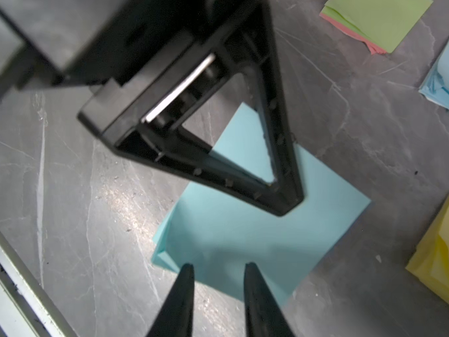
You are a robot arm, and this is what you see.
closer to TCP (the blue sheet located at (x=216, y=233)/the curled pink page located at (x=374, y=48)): blue sheet
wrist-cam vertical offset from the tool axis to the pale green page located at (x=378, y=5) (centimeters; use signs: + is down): -10.9
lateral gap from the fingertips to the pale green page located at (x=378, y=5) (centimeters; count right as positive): 16.0
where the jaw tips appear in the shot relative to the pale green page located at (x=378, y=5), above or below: below
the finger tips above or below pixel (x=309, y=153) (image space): below
